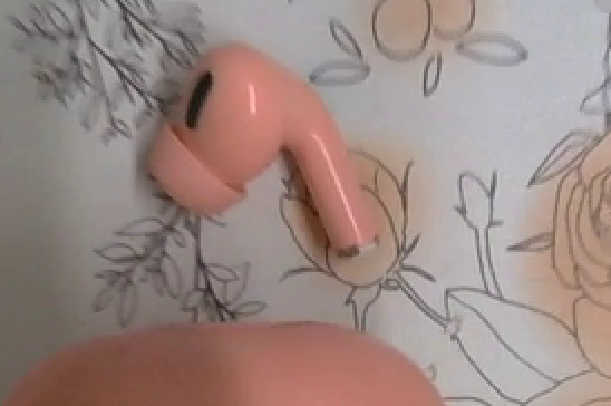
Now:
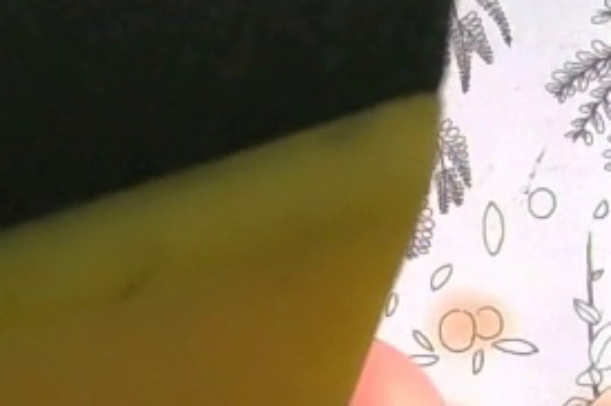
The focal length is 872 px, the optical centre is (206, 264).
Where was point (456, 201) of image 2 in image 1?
out of view
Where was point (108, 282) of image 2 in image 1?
moved
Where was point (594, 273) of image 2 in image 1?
out of view
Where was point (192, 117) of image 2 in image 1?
moved
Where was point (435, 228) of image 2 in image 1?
out of view
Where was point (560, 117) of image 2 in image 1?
out of view
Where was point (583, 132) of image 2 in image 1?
out of view
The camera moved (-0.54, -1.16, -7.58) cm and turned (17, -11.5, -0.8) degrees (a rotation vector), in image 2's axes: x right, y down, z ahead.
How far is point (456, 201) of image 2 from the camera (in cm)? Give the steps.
Match in image 1: out of view, so can't triangulate
Depth by eye ≈ 18.9 cm
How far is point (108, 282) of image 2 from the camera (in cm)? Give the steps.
Match in image 1: it moved, so can't triangulate
Depth by eye ≈ 3.8 cm
